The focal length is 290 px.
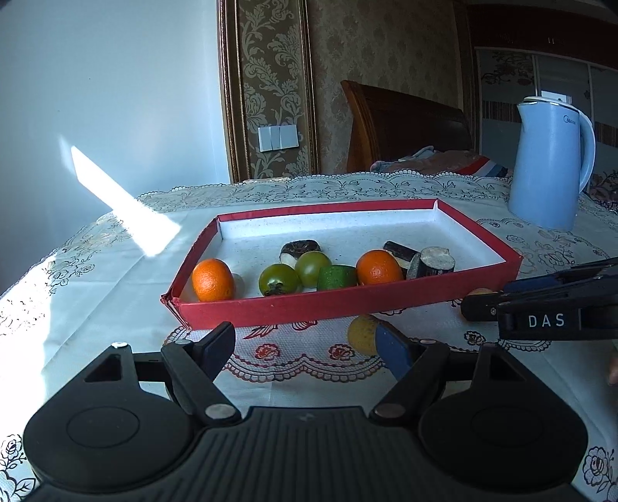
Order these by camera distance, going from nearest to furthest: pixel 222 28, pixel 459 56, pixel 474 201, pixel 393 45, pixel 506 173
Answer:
1. pixel 474 201
2. pixel 222 28
3. pixel 393 45
4. pixel 506 173
5. pixel 459 56

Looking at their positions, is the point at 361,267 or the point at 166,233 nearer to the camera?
the point at 361,267

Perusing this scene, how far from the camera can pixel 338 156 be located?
1298 mm

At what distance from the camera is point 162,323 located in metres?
0.226

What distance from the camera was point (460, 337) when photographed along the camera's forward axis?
19.4 cm

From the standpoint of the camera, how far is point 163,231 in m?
0.433

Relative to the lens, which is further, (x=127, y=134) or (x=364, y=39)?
(x=364, y=39)

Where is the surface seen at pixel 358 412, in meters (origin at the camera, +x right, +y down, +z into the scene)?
(0.012, 0.035, 0.059)

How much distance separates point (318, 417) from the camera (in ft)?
0.189

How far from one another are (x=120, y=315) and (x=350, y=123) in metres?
1.346

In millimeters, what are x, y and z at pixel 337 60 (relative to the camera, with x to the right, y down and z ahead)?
(154, -922, 1125)

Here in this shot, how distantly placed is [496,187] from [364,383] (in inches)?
26.65

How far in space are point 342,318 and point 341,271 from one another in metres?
0.038

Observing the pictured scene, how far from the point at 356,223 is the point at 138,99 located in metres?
0.779

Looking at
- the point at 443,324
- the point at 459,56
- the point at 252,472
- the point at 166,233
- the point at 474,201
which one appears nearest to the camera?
the point at 252,472

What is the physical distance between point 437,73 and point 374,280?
2.414 meters

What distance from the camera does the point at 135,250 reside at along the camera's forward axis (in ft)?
1.220

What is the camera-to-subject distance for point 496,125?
2.686m

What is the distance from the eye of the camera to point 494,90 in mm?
2507

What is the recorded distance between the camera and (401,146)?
1407 millimetres

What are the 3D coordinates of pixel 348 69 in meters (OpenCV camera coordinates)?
(0.214, -0.915, 1.186)

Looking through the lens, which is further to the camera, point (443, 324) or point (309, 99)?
point (309, 99)

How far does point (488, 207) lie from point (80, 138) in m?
1.043
